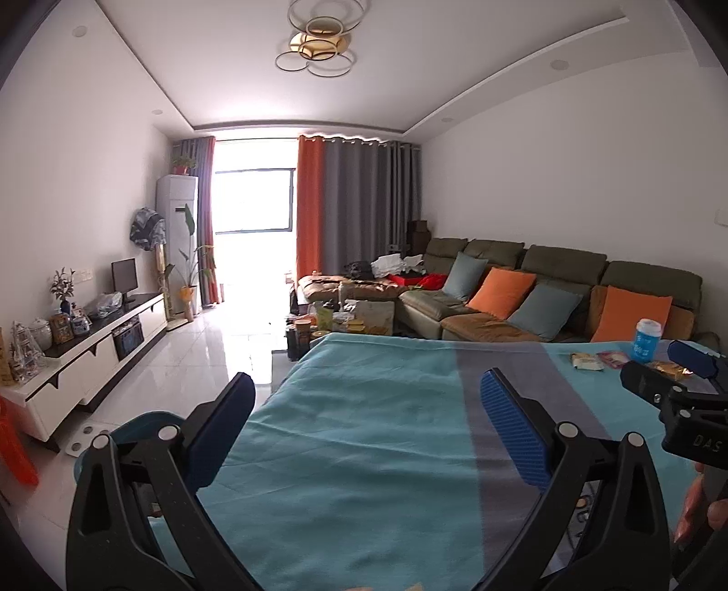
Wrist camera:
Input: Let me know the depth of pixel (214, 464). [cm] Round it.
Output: Close to 7 centimeters.
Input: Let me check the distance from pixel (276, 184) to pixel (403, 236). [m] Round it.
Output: About 2.00 meters apart.
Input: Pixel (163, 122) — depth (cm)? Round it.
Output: I'd say 221 centimeters.
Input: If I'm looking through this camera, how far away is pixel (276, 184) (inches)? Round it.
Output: Estimated at 142 inches.
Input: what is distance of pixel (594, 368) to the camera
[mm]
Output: Approximately 324 millimeters.
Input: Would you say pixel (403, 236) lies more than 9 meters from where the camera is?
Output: no
